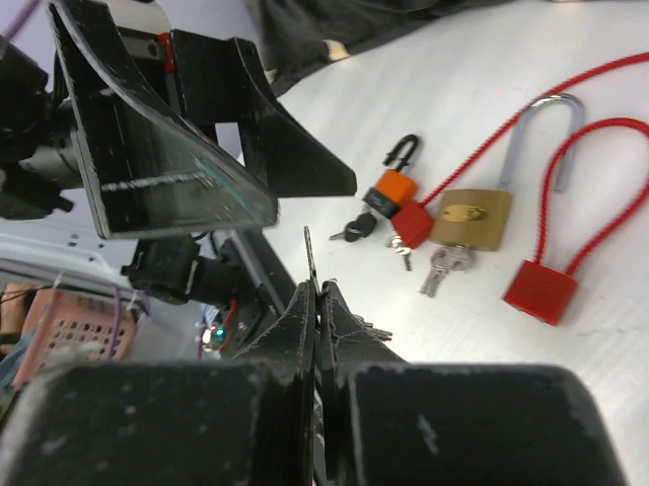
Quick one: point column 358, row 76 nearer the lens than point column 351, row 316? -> no
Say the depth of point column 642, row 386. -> 20.6cm
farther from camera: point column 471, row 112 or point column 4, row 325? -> point column 4, row 325
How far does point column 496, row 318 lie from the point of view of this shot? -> 27.6cm
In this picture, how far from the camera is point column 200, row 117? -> 21.8cm
